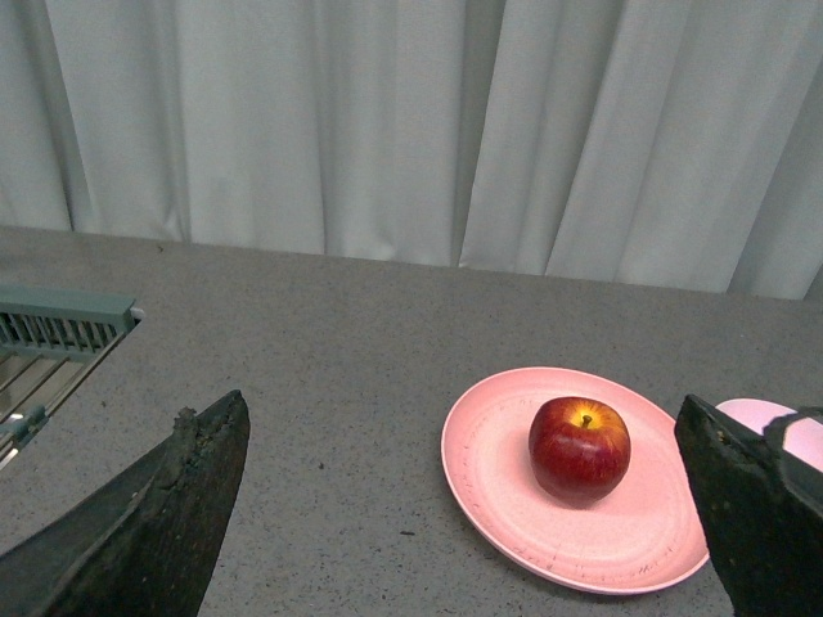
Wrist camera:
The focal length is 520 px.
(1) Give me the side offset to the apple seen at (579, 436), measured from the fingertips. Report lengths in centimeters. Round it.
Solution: 12 centimeters right
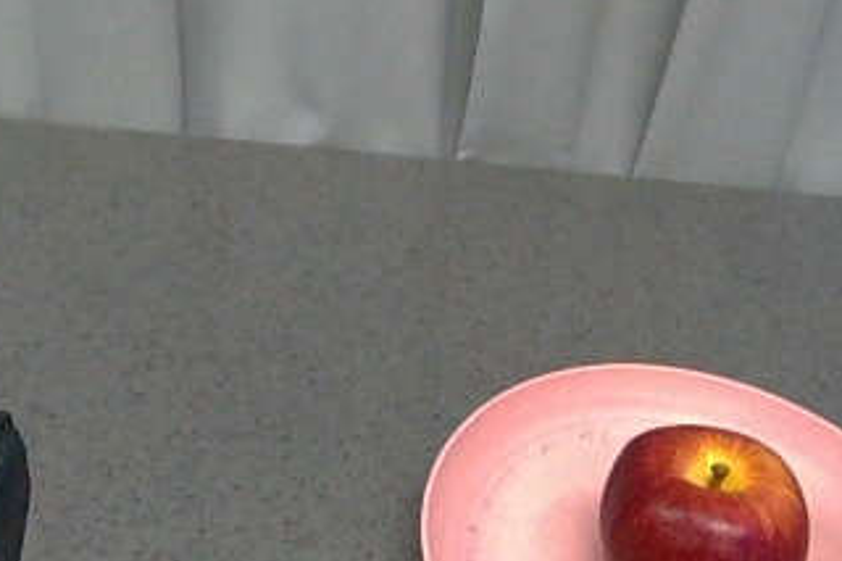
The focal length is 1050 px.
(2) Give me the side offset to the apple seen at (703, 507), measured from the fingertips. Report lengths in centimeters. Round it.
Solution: 12 centimeters right
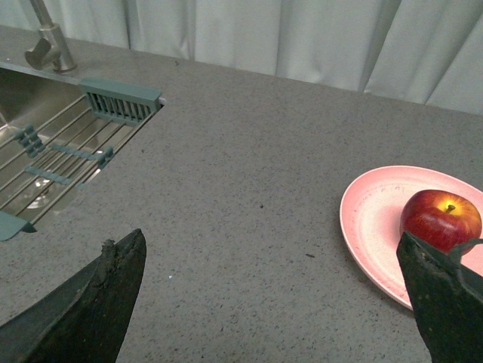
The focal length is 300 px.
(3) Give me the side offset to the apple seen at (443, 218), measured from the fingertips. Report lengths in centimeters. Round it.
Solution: 21 centimeters right
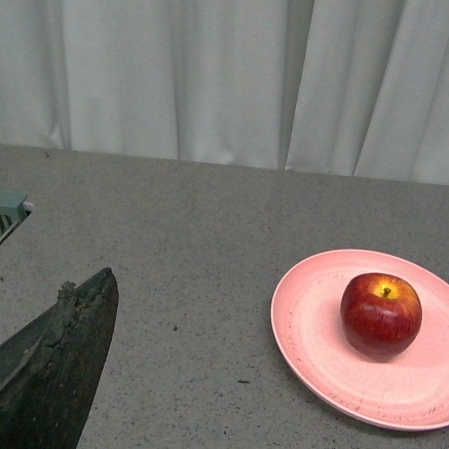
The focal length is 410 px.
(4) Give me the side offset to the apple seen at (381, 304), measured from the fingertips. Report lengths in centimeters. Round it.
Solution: 12 centimeters right
